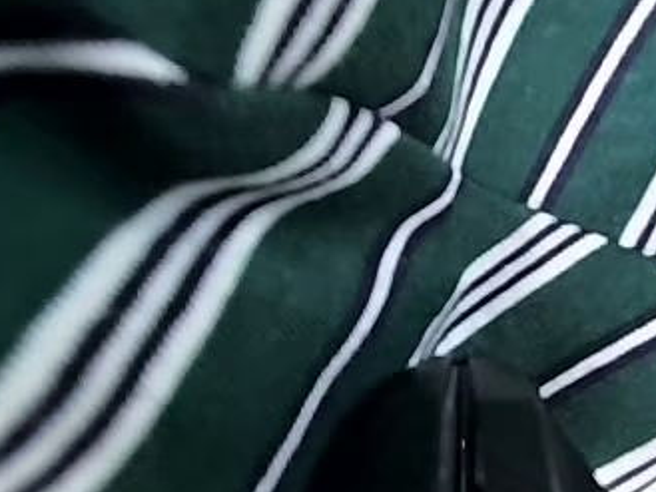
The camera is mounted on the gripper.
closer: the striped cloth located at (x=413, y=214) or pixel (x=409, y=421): Pixel (x=409, y=421)
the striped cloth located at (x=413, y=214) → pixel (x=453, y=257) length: 1.2 centimetres
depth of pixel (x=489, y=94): 10.5 centimetres
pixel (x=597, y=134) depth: 10.6 centimetres
